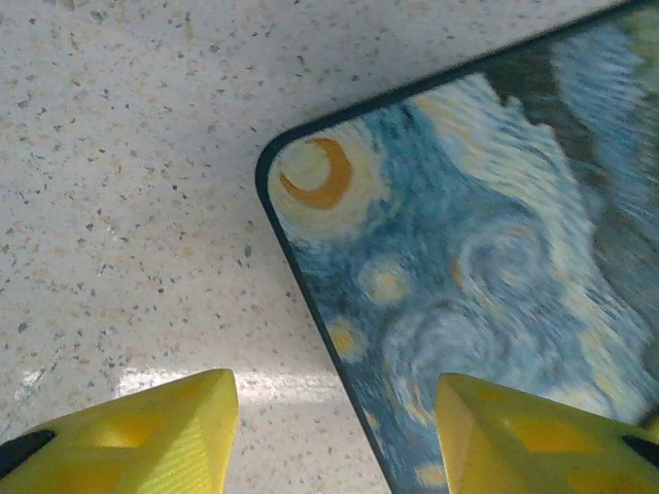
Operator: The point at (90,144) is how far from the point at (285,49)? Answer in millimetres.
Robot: About 87 millimeters.
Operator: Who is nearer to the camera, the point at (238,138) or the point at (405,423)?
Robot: The point at (405,423) is closer.
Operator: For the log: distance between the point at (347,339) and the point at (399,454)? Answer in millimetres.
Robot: Best guess: 54 millimeters.
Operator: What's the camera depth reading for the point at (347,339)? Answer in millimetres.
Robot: 127 millimeters from the camera.
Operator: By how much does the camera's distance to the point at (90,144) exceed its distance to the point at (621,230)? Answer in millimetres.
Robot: Depth difference is 49 millimeters.
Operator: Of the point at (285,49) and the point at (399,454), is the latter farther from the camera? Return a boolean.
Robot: False
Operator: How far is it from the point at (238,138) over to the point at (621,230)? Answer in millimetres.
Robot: Roughly 139 millimeters.
